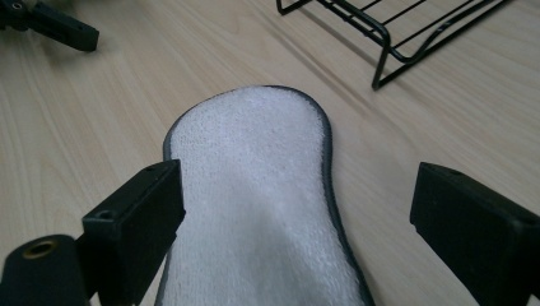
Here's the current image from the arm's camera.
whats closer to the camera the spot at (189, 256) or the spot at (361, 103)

the spot at (189, 256)

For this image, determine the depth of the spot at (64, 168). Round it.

about 18 cm

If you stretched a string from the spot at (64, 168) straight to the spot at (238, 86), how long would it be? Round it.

about 13 cm

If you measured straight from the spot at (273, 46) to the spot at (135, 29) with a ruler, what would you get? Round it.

about 13 cm

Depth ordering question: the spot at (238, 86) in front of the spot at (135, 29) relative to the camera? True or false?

true

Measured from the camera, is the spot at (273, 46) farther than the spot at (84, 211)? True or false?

true

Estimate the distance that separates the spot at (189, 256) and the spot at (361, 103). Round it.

about 13 cm

